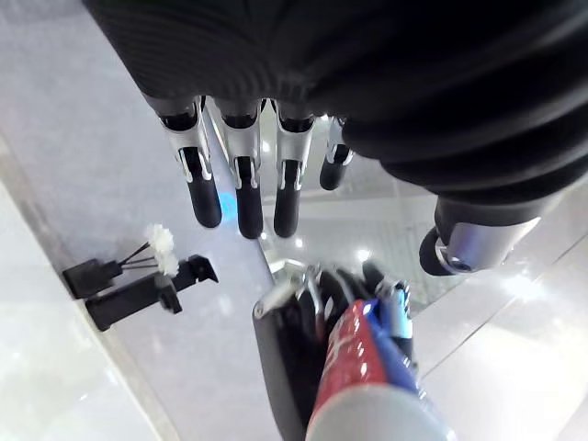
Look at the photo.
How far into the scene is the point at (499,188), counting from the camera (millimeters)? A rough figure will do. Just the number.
75
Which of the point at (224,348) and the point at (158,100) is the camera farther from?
point at (224,348)
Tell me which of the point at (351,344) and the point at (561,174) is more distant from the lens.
point at (351,344)
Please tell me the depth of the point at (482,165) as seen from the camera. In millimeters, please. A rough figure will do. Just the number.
63
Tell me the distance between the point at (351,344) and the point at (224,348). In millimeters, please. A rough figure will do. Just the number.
637
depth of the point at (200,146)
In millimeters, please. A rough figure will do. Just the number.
126
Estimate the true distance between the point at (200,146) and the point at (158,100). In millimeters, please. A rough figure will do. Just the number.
46
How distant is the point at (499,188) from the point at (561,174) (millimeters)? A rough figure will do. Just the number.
13
